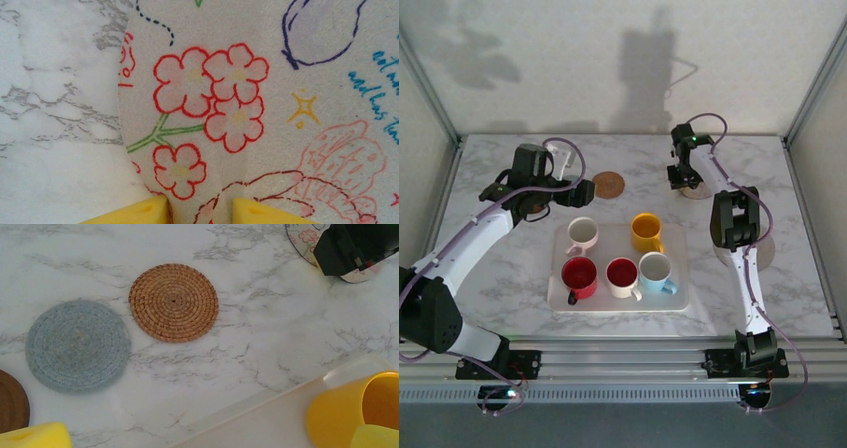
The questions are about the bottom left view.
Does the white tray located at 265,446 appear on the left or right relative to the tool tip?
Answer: right
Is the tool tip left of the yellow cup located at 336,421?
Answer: yes
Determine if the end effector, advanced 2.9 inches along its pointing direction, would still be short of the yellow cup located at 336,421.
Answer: yes
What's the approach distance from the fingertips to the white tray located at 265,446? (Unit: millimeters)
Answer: roughly 144 millimeters
